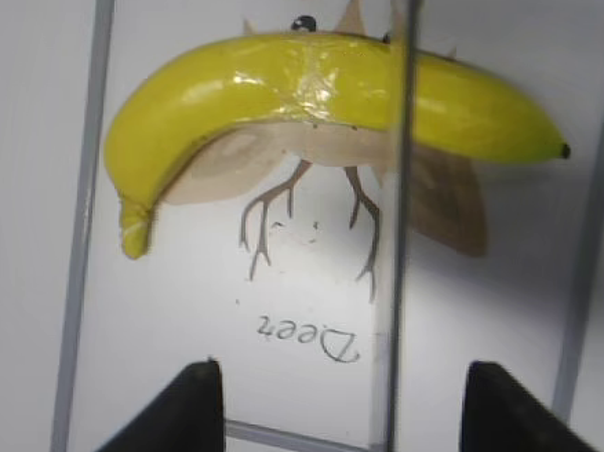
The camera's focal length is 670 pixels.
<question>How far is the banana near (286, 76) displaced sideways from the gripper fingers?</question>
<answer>left: 0.8in</answer>
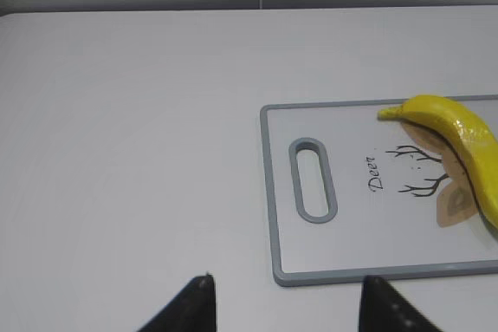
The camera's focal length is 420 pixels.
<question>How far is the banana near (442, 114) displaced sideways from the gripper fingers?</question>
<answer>right: 6.7in</answer>
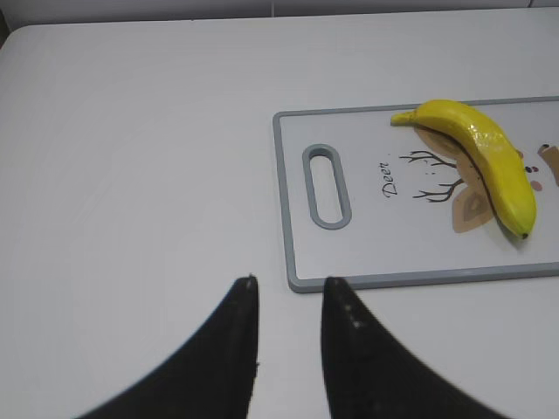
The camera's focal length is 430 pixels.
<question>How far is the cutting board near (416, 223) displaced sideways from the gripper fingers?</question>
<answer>right: 4.9in</answer>
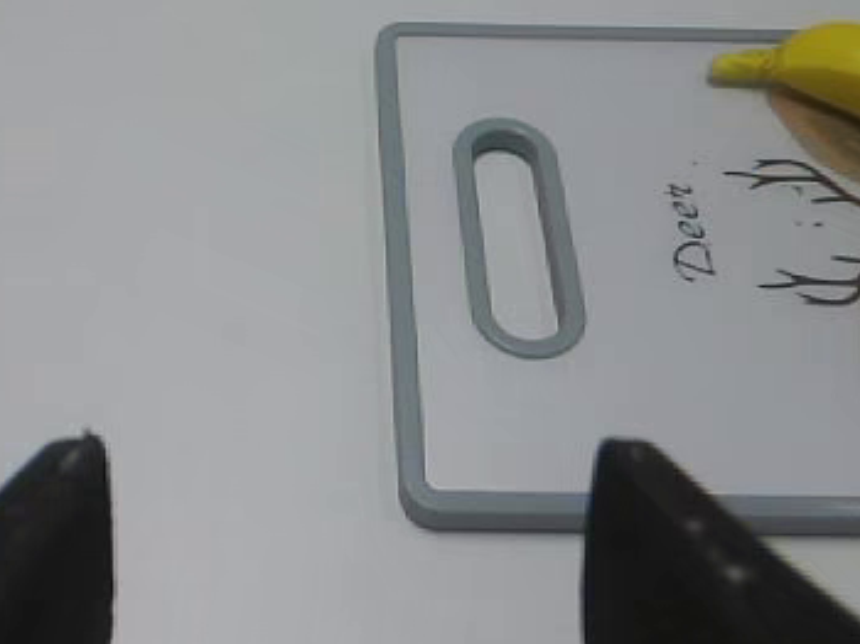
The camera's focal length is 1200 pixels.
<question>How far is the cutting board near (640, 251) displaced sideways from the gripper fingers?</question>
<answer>right: 4.4in</answer>
